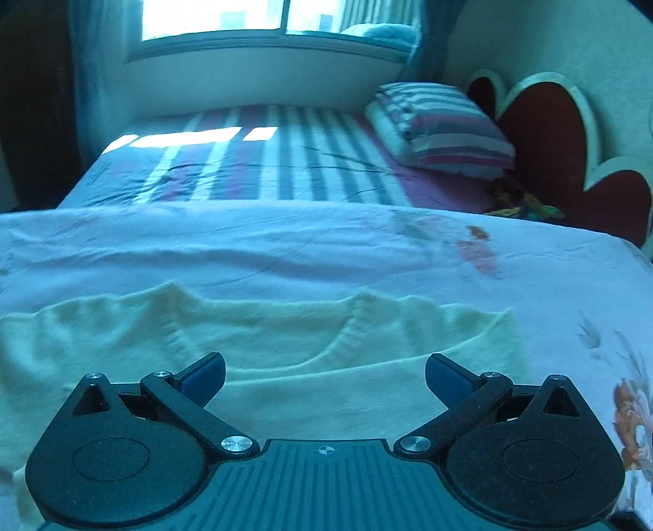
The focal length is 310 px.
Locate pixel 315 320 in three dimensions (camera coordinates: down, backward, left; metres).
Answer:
(0.026, -0.226, 0.009)

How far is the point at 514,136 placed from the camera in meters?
1.18

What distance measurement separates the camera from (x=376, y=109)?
134.6 centimetres

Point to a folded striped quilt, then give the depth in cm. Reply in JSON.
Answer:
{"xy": [441, 127], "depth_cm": 101.0}

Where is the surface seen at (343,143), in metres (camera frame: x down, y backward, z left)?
(-0.594, -1.204, -0.066)

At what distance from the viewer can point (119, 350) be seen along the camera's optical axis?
0.18 m

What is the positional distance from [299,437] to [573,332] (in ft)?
1.02

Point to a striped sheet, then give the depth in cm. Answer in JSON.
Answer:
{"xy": [261, 163], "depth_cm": 98.7}

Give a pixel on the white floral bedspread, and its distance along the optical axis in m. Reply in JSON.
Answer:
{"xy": [286, 249], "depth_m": 0.273}

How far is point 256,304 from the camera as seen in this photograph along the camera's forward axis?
0.739ft

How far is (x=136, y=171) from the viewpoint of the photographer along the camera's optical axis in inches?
35.21

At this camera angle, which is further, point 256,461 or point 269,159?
point 269,159

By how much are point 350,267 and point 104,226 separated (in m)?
0.27

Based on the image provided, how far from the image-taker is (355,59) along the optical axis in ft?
4.47

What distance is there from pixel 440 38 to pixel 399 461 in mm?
1918

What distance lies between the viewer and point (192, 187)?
84.6 cm

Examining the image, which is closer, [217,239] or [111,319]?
[111,319]

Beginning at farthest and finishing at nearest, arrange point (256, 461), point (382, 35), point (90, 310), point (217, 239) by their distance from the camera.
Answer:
1. point (382, 35)
2. point (217, 239)
3. point (90, 310)
4. point (256, 461)

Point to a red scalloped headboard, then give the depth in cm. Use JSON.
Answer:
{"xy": [559, 143], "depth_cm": 92.5}

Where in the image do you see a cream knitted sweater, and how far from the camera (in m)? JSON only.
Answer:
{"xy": [261, 351], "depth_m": 0.205}

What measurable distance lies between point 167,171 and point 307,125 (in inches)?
28.68

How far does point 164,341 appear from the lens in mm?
193
